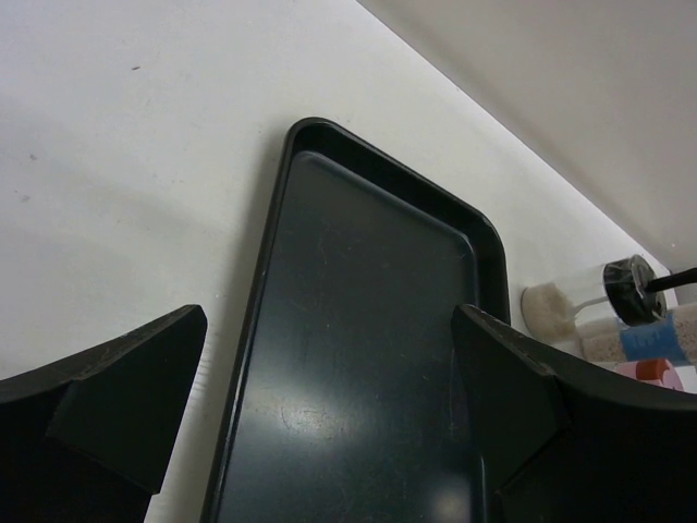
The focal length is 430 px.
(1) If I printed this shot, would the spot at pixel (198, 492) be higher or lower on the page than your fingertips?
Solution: lower
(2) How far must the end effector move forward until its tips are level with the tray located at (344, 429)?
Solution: about 1.0 centimetres
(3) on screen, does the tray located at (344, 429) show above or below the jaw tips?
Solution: below
